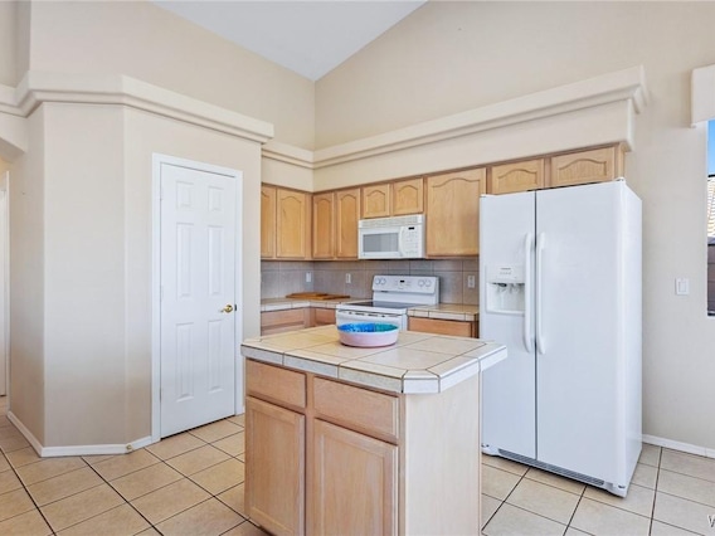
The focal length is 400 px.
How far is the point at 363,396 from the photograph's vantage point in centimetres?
149

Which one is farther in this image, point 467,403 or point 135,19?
point 135,19

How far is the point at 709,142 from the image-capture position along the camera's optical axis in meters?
2.67

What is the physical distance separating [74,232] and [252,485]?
6.96 ft

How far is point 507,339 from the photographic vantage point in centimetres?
261

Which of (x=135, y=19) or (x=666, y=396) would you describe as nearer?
(x=666, y=396)

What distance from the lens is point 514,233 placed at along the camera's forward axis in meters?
2.59

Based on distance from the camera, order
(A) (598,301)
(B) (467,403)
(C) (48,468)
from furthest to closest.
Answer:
1. (C) (48,468)
2. (A) (598,301)
3. (B) (467,403)

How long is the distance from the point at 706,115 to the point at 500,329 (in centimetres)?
195

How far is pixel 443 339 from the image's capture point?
6.57 ft

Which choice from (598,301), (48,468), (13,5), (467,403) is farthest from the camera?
(13,5)

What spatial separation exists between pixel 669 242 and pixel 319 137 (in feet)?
12.5

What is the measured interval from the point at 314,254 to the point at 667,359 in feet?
11.3

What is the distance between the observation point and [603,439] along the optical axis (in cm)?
223

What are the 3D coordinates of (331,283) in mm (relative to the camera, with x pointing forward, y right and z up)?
(5019, -312, -195)

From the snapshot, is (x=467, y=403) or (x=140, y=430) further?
(x=140, y=430)

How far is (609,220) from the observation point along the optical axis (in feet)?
7.28

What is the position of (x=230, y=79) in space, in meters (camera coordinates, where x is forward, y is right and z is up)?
(4.12, -1.27, 1.89)

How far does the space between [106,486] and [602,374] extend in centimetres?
296

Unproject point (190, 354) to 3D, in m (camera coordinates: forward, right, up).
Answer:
(3.27, -1.32, -0.68)

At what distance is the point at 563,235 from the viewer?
239 centimetres

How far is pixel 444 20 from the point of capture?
12.6 ft

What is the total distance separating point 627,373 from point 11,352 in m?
4.57
